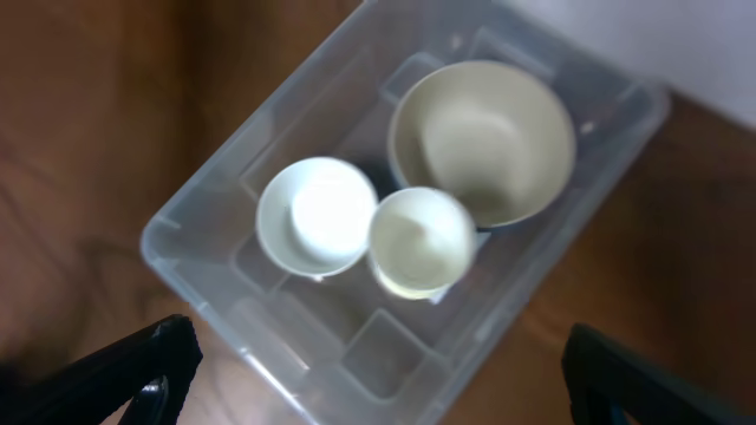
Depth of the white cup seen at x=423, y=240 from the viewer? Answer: Roughly 11.6 inches.
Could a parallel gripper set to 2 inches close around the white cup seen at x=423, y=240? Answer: No.
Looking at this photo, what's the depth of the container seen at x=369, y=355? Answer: Roughly 15.9 inches.
